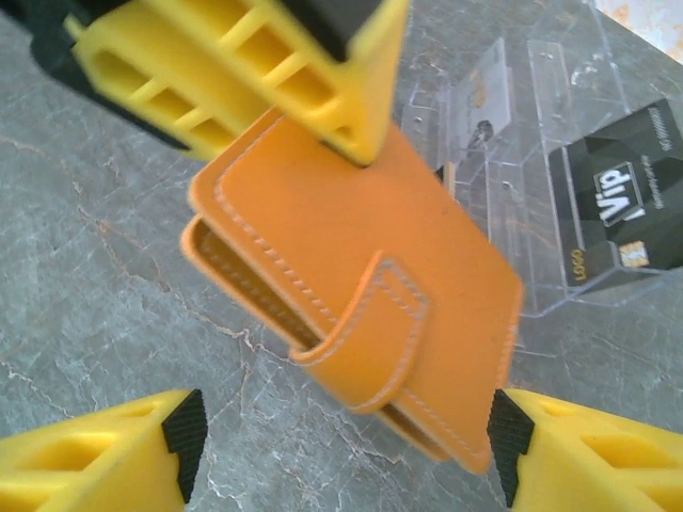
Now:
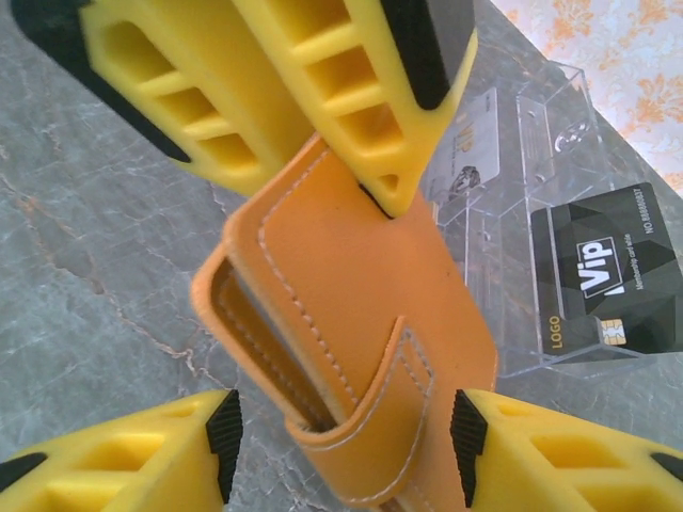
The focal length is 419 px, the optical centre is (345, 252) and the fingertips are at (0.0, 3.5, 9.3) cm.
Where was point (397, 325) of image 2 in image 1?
[374, 258]
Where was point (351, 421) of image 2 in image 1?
[330, 337]
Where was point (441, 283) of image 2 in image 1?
[435, 221]
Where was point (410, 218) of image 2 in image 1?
[388, 165]
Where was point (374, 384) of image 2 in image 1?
[351, 306]
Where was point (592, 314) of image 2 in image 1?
[610, 240]
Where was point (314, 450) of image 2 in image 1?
[308, 365]
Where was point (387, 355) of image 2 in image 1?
[363, 282]
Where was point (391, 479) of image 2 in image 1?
[381, 386]
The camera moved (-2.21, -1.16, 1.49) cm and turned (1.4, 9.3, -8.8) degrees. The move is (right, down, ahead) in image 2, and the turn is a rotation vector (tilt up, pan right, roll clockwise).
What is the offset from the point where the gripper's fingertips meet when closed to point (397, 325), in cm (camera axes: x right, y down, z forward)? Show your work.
In image 1: (374, 258)
Lens distortion: small
Without the rotation = (374, 258) rotated by (-1.4, -9.3, 8.8) degrees = (304, 267)
Shift in x = 304 − 397 = -93 px
Pixels from centre = 304 − 345 = -41 px
Depth = (focal length × move right − pixels from centre × move ahead) / shift = (419 × (-2.21) − (-41) × 1.49) / (-93) = (-925.99 − (-61.09)) / (-93) = -864.9 / (-93) = 9.3 cm
Right of the camera = (x − centre x) × depth / focal length = (397 − 345) × 9.3 / 419 = 1.2 cm
Down from the camera = (y − centre y) × depth / focal length = (325 − 252) × 9.3 / 419 = 1.6 cm
From the fingertips = (right, down, depth) − fingertips = (1.2, 1.6, 9.3) − (0.0, 3.5, 9.3) = (1.2, -1.9, 0.0) cm
Is that point where the fingertips would close? maybe
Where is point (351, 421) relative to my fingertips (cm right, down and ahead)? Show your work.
In image 1: (330, 337)
Lens distortion: small
Without the rotation = (330, 337) rotated by (-1.4, -9.3, 8.8) degrees = (247, 341)
Shift in x = 247 − 351 = -104 px
Pixels from centre = 247 − 345 = -98 px
Depth = (focal length × move right − pixels from centre × move ahead) / shift = (419 × (-2.21) − (-98) × 1.49) / (-104) = (-925.99 − (-146.02)) / (-104) = -779.97 / (-104) = 7.5 cm
Right of the camera = (x − centre x) × depth / focal length = (351 − 345) × 7.5 / 419 = 0.1 cm
Down from the camera = (y − centre y) × depth / focal length = (421 − 252) × 7.5 / 419 = 3.0 cm
From the fingertips = (right, down, depth) − fingertips = (0.1, 3.0, 7.5) − (0.0, 3.5, 9.3) = (0.1, -0.5, -1.8) cm
Is that point where the fingertips would close? maybe
